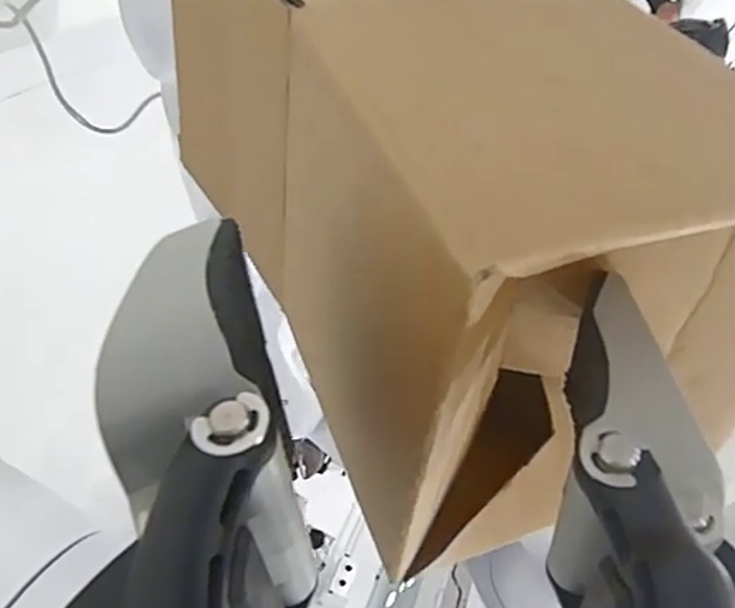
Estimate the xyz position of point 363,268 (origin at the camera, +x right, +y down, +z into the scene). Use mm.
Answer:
(-1, -6, 113)

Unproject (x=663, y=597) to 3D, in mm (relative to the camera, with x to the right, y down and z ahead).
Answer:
(32, 32, 70)

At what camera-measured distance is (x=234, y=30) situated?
0.496 feet

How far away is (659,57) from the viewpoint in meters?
0.126

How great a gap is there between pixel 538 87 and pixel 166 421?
7.9cm

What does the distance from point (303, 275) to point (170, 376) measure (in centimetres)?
5.0

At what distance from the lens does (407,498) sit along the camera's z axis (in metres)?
0.117

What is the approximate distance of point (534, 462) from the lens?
135 mm

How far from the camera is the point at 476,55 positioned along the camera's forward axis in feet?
0.389

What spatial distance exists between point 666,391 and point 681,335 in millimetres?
36

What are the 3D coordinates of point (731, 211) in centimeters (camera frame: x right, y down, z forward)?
(5.1, -1.3, 9.1)

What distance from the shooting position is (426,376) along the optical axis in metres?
0.099

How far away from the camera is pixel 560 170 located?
94 millimetres

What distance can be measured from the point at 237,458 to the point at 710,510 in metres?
0.060

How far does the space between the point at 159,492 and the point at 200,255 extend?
0.041m

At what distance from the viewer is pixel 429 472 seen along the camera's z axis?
11.1 cm

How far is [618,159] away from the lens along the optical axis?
9.7cm

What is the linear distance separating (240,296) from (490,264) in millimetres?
45
